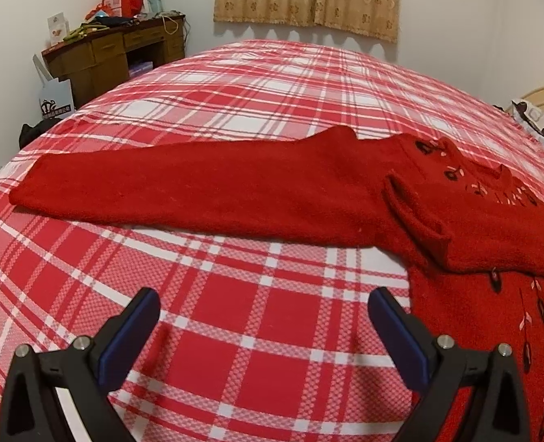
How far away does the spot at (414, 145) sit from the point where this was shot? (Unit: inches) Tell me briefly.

About 10.6 inches.

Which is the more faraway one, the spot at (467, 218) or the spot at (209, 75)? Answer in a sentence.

It would be the spot at (209, 75).

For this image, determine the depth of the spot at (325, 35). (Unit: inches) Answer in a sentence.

The camera is 61.4 inches from the spot at (325, 35).

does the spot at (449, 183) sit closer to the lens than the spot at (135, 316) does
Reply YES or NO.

NO.

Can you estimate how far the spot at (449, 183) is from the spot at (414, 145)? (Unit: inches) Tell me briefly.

Roughly 2.7 inches in a straight line.

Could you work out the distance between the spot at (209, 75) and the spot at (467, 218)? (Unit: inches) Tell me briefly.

roughly 19.1 inches

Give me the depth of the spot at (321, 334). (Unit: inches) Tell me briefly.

Roughly 5.0 inches from the viewpoint.

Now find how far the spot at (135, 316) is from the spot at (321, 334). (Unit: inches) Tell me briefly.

Around 3.8 inches.

